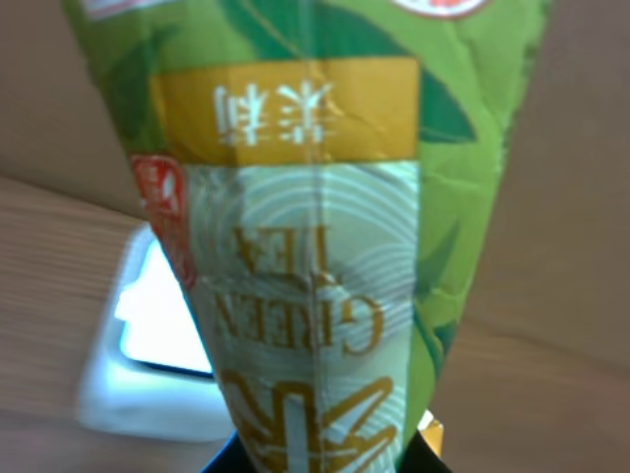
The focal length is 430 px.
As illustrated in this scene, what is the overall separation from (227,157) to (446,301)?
0.039m

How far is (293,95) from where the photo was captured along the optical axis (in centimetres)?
5.1

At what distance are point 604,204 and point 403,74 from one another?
35.8 centimetres

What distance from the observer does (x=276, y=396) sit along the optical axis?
0.061m

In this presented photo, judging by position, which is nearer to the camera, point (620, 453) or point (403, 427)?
point (403, 427)

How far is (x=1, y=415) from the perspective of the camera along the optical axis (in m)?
0.274

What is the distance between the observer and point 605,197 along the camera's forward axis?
32.6 centimetres

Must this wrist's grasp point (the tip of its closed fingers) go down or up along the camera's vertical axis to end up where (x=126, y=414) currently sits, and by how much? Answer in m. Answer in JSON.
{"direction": "down", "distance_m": 0.088}

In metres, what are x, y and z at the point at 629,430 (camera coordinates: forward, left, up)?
(0.419, -0.319, -0.196)

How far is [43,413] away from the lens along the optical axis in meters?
0.282

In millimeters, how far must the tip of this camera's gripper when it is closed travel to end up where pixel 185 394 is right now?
212

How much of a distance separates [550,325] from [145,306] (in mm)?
421

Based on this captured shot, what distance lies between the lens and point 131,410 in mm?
298

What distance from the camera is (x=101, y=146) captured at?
35.4 centimetres

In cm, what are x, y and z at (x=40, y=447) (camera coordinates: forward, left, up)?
(27.1, 17.3, -13.3)

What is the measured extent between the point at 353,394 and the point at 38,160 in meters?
0.412

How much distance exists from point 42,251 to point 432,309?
36.0 cm

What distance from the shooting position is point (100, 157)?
0.363m

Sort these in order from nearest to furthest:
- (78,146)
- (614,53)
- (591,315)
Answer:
(614,53) → (78,146) → (591,315)

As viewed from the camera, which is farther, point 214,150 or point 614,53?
point 614,53

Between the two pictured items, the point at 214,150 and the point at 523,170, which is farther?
the point at 523,170

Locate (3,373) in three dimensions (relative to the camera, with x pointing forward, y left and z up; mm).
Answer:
(287, 207, -91)

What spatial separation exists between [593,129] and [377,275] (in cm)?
29.7

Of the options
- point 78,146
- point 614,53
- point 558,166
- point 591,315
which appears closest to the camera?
point 614,53

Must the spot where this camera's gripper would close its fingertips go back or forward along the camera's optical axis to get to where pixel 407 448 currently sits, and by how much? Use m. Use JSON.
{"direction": "back", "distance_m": 0.035}

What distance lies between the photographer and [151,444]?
29.0cm

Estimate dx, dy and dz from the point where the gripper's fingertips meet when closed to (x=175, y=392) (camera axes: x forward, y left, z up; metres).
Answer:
(0.178, 0.091, -0.065)
